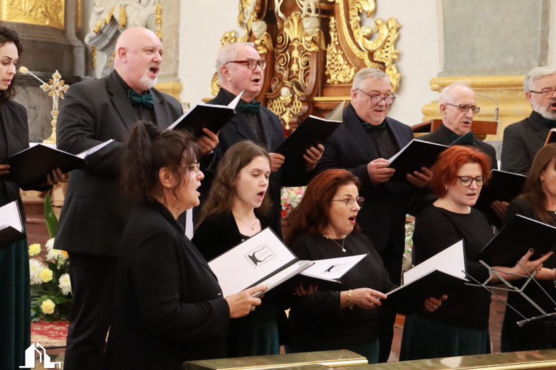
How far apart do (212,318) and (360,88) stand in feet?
6.46

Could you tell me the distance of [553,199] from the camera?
3603mm

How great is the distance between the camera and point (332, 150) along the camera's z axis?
13.1 feet

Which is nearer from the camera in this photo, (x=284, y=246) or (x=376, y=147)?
(x=284, y=246)

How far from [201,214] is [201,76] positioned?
7.31 metres

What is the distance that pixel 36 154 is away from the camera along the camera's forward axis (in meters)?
2.97

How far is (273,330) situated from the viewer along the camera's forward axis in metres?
2.87

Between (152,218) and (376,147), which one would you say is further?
(376,147)

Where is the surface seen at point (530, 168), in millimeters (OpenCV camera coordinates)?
(1178, -75, 3652)

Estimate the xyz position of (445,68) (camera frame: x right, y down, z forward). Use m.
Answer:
(1.42, -0.99, 6.61)

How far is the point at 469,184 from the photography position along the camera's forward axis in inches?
134

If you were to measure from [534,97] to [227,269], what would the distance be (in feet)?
8.03

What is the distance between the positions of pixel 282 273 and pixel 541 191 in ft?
5.28

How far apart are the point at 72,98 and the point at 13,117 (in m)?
0.32

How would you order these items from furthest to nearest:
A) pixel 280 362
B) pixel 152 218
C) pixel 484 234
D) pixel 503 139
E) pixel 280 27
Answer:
pixel 280 27
pixel 503 139
pixel 484 234
pixel 152 218
pixel 280 362

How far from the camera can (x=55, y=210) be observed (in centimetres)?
824

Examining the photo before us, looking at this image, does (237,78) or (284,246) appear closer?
(284,246)

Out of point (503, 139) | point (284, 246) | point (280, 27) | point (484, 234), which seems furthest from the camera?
point (280, 27)

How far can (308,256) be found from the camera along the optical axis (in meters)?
3.12

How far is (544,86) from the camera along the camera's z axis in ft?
14.0

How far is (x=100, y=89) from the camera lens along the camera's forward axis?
338 cm

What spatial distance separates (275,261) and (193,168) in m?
0.48

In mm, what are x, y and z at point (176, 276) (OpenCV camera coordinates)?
(-288, 262, 2227)
